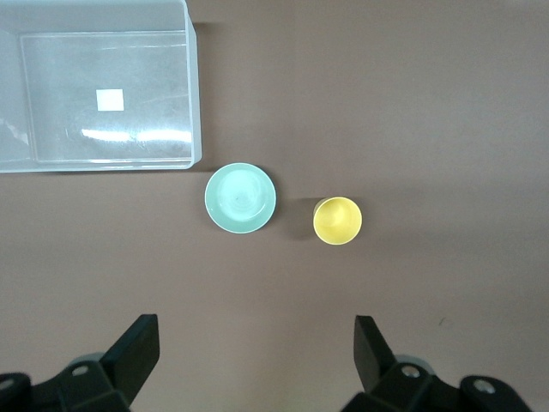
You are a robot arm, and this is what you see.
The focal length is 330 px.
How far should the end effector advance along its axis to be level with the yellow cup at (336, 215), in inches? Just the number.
17.1
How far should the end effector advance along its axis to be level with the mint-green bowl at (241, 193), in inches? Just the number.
17.3
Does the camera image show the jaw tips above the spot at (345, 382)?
yes
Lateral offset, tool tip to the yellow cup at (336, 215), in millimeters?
116 right
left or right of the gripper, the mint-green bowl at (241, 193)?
left
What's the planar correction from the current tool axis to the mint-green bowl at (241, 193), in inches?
2.1 left, 2.1 up
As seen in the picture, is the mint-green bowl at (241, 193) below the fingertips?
no
